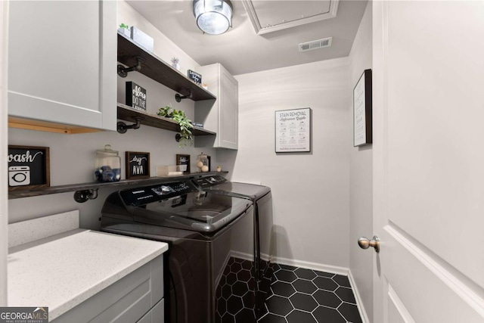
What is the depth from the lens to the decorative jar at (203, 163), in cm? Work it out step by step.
Edge pixels: (203, 153), (203, 172)
True span across the line of sight ≈ 23.3 cm
Span in pixels = 172 − 153 = 19 px
Focal length ≈ 200 px
Distance from the camera = focal length × true span / span in pixels = 200 × 23.3 / 19 = 245.3 cm
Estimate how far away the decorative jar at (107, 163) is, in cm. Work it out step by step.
Edge pixels: (107, 144), (107, 182)
True span across the line of sight ≈ 24.7 cm
Span in pixels = 182 − 144 = 38 px
Distance from the camera = focal length × true span / span in pixels = 200 × 24.7 / 38 = 130.0 cm
